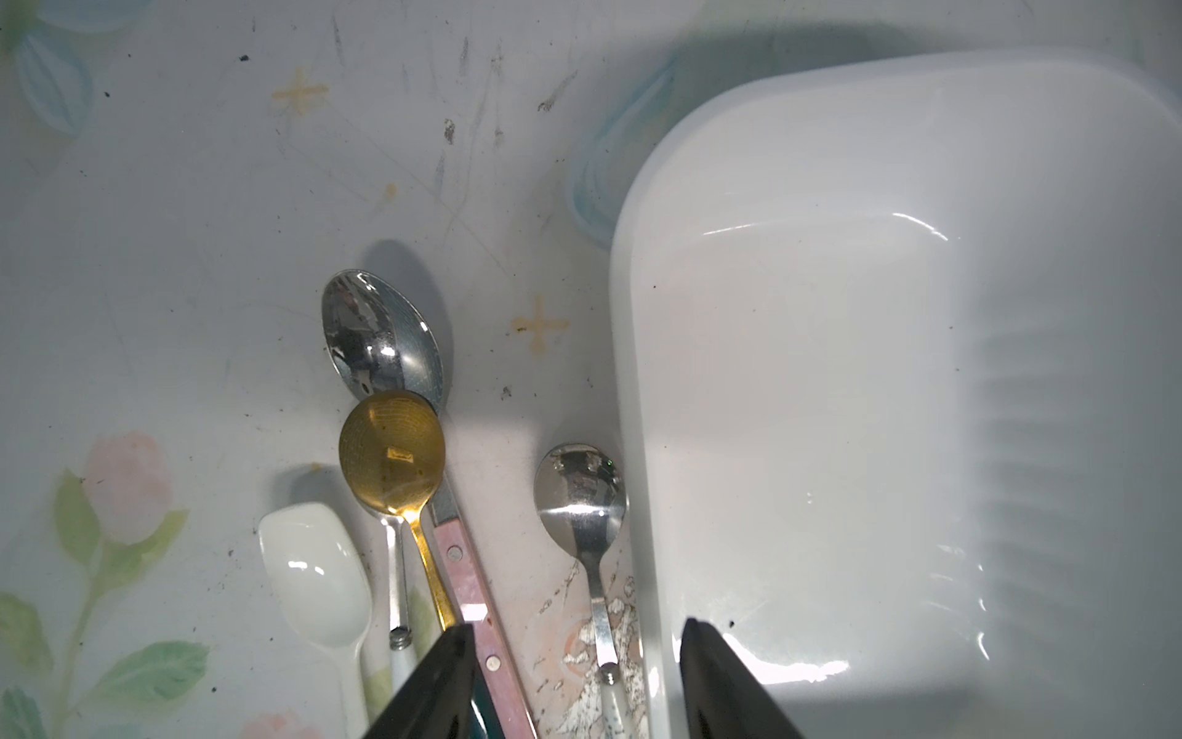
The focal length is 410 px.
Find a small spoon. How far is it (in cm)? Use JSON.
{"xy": [309, 555], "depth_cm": 16.6}
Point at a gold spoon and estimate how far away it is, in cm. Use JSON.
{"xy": [391, 435], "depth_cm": 16.2}
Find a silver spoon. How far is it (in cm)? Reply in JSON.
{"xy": [580, 499], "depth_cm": 15.5}
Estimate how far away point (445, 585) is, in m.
0.171
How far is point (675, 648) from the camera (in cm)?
17.5
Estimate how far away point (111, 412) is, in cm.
17.8
